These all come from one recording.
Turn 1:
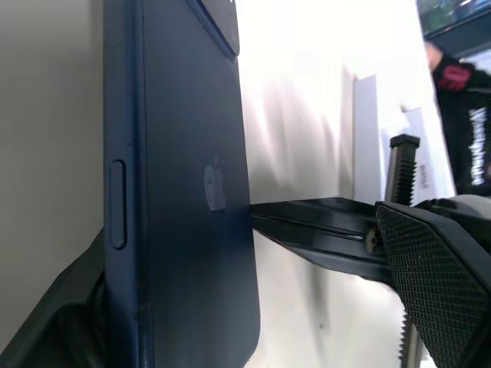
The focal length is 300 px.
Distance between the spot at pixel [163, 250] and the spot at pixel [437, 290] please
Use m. I get 0.064 m.
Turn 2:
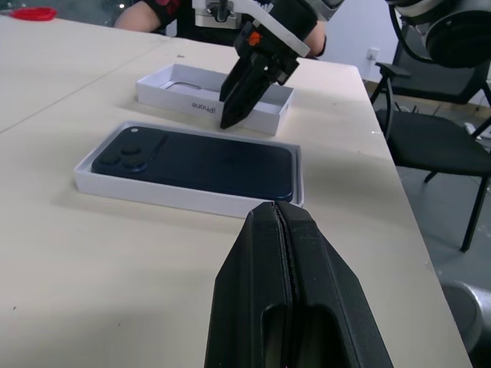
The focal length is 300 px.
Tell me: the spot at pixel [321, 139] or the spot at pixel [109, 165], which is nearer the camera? The spot at pixel [109, 165] is closer.
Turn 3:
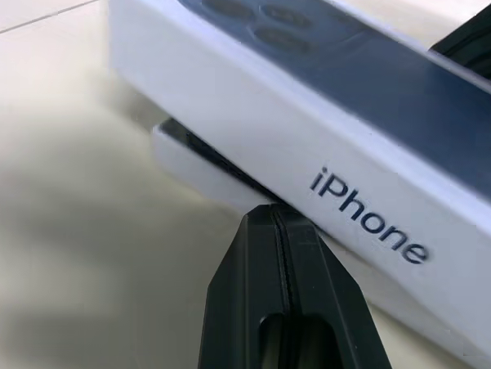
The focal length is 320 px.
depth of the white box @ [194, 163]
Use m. 0.103 m, roughly.
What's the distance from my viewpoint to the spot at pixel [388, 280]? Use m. About 0.078 m.
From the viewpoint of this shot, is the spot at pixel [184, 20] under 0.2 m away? yep
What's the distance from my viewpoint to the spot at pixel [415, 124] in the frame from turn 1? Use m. Roughly 0.373 m from the viewpoint.
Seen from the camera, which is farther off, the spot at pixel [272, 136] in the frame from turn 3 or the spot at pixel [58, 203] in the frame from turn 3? The spot at pixel [58, 203] in the frame from turn 3, by depth.
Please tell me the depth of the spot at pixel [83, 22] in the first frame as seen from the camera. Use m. About 0.095 m from the camera.
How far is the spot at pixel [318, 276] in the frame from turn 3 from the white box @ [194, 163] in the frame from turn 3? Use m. approx 0.056 m
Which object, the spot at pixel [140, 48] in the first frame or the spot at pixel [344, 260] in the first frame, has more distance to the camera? It would be the spot at pixel [344, 260] in the first frame.
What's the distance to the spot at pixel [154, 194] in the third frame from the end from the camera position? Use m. 0.065 m, roughly.
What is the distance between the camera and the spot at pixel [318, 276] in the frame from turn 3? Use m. I'd estimate 0.063 m.
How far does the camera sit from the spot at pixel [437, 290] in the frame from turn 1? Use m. About 0.069 m from the camera.
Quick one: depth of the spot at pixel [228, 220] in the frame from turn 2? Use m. 0.221 m or so.
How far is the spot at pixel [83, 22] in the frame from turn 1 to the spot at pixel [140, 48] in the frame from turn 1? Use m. Looks like 0.050 m.
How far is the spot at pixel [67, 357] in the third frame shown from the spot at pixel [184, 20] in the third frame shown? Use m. My estimate is 0.095 m.
